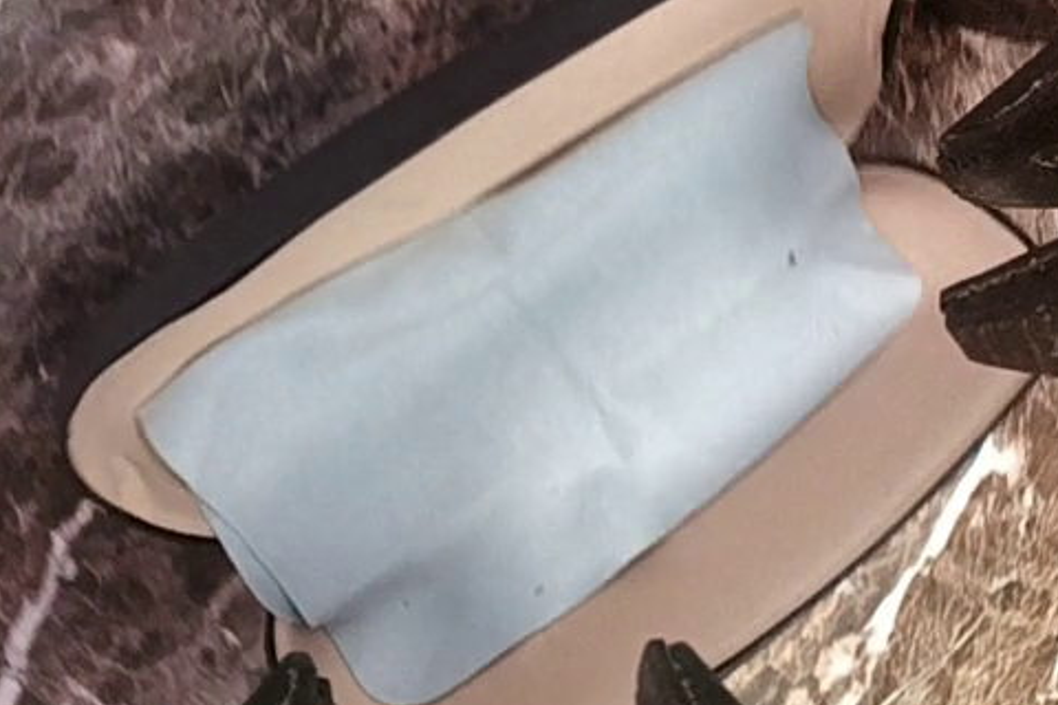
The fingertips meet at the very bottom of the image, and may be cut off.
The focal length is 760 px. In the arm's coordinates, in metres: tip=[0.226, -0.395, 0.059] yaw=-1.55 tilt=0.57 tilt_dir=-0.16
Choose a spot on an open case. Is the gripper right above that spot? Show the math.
Open case: at (534, 137)
Going straight down, the gripper lands at: (469, 625)
Gap right in the image ~ 0.010 m
Gap up in the image ~ 0.079 m
Image right, in the arm's axes = (cos(yaw), sin(yaw)) = (cos(-1.55), sin(-1.55)) = (0.021, -1.000)
Image up, in the arm's axes = (-sin(yaw), cos(yaw)) = (1.000, 0.021)
Move = gap right * image right + gap up * image up = 0.010 * (0.021, -1.000) + 0.079 * (1.000, 0.021) = (0.079, -0.008) m
Target = tip + move = (0.226, -0.395) + (0.079, -0.008) = (0.305, -0.403) m
Distance to move = sqrt(0.079**2 + (-0.008)**2) = 0.079 m
Lined up (within 0.02 m)? 0.079 >= 0.02, so no
